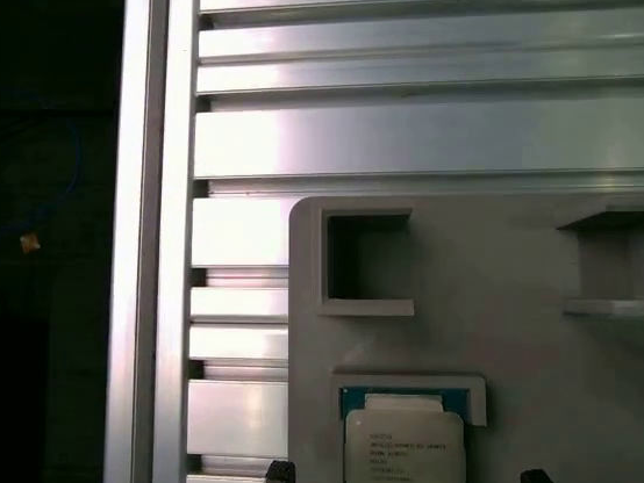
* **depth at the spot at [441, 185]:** 189mm
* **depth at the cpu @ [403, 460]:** 172mm
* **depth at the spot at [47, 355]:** 1085mm
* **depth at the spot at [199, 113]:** 200mm
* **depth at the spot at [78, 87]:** 1131mm
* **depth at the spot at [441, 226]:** 188mm
